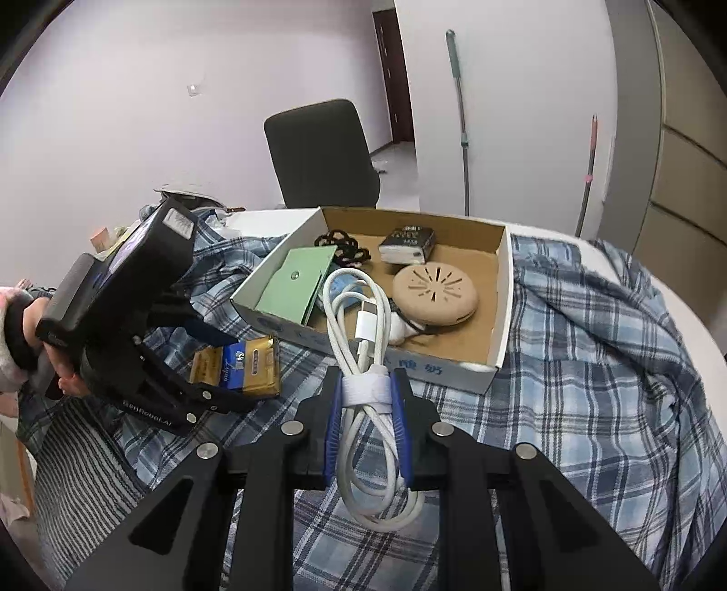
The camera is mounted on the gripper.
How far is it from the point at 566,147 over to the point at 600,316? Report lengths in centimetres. 114 centimetres.
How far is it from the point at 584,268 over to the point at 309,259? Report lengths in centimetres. 32 centimetres.
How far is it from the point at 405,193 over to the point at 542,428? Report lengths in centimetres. 246 centimetres.
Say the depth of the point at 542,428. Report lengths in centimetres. 16 centimetres.
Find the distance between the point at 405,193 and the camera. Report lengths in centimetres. 236 centimetres.
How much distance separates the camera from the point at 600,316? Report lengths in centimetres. 19 centimetres.
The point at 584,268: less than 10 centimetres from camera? Nope.
